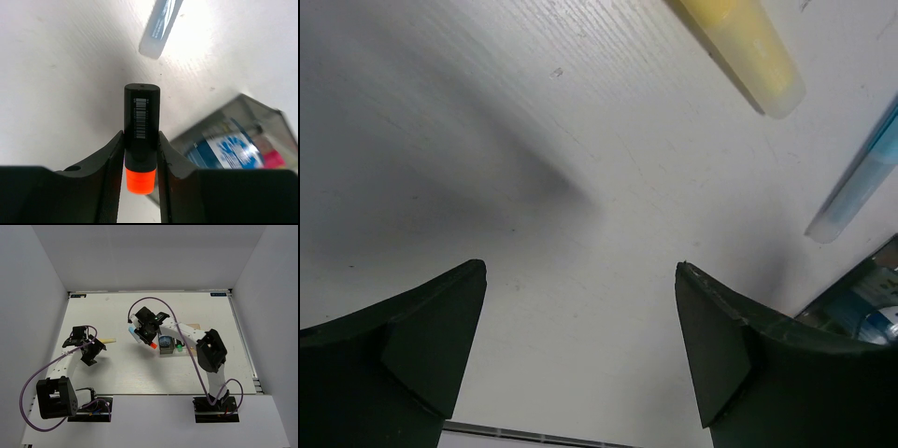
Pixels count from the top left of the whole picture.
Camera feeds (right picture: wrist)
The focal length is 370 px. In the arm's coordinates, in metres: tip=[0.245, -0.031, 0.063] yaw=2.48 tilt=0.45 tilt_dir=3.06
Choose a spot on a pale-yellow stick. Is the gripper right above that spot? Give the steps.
Pale-yellow stick: pixel (743, 46)
Going straight down, the gripper lands at: (543, 202)
Offset right in the image ≈ 0.091 m
Offset up in the image ≈ 0.070 m
Image right, in the arm's axes = (cos(yaw), sin(yaw)) = (cos(2.48), sin(2.48)) = (-0.789, 0.614)
Image up, in the arm's axes = (-sin(yaw), cos(yaw)) = (-0.614, -0.789)
Move = offset right × image right + offset up × image up = 0.091 × (-0.789, 0.614) + 0.070 × (-0.614, -0.789) = (-0.115, 0.001) m
Goal = tip + move = (0.245, -0.031) + (-0.115, 0.001) = (0.130, -0.030) m
Length of the move = √((-0.115)² + 0.001²) = 0.115 m
Lined up (within 0.02 m)? 0.115 ≥ 0.02, so no
